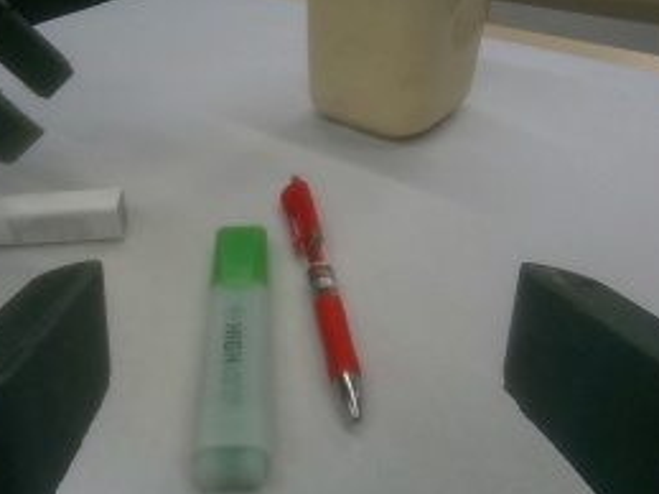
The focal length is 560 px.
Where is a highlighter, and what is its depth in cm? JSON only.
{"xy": [232, 444], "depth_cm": 16.7}
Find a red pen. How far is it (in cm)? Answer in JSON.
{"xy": [306, 240], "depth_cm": 25.2}
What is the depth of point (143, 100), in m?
0.40
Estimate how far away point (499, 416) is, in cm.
18.6
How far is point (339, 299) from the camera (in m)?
0.22
